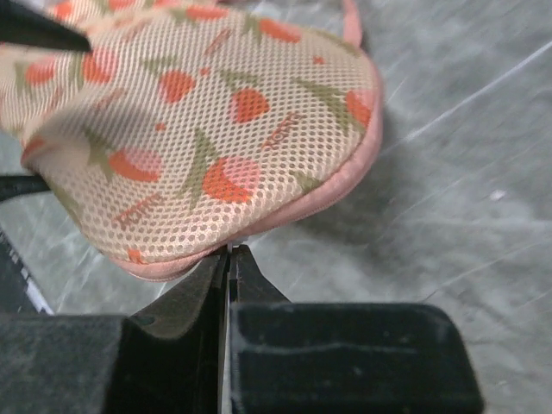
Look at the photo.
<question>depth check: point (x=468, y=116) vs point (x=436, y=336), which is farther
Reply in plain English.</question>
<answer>Point (x=468, y=116) is the farther one.</answer>
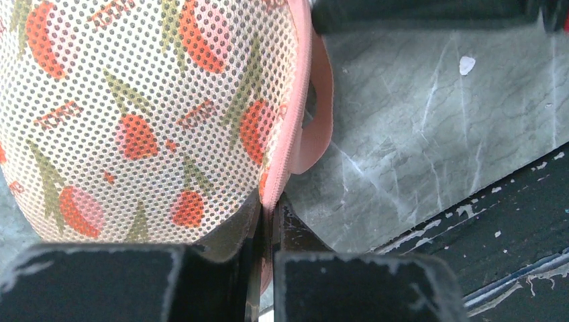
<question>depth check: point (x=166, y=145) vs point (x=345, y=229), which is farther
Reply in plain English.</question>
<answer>Point (x=345, y=229) is the farther one.</answer>
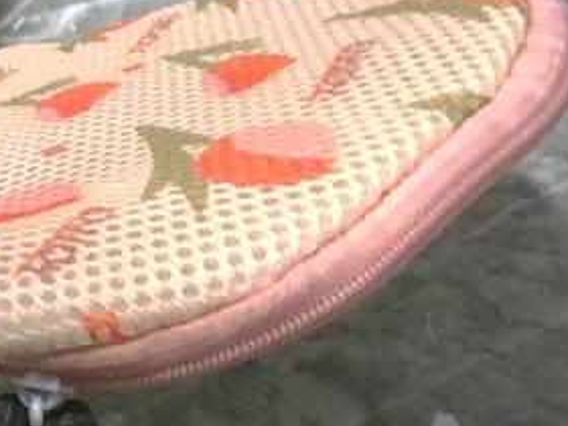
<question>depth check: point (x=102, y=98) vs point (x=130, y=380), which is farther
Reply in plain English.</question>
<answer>Point (x=102, y=98) is the farther one.</answer>
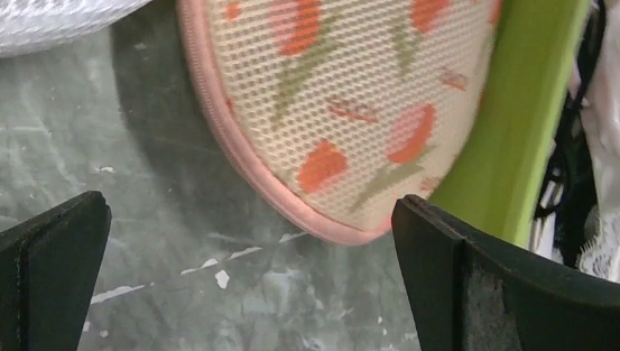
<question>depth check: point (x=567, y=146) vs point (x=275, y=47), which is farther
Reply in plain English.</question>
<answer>Point (x=567, y=146) is the farther one.</answer>
